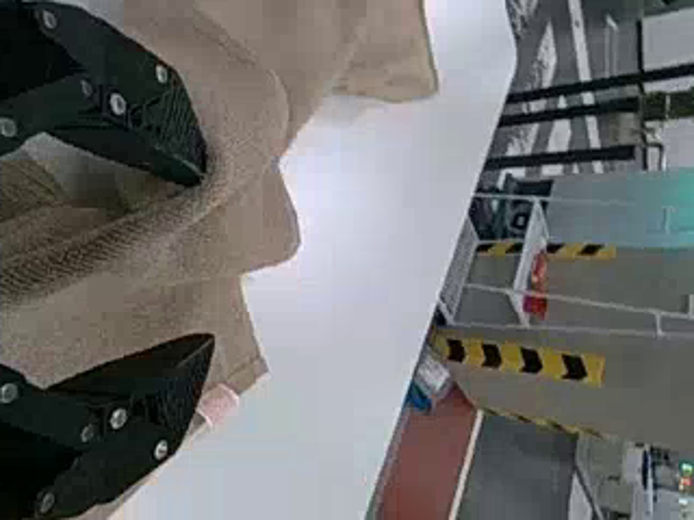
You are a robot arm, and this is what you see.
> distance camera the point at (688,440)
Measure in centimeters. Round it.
about 210cm
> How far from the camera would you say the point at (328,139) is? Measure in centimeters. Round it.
about 45cm
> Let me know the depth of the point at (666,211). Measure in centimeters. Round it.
about 203cm
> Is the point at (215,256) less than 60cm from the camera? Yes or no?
yes
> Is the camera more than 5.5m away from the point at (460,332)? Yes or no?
no
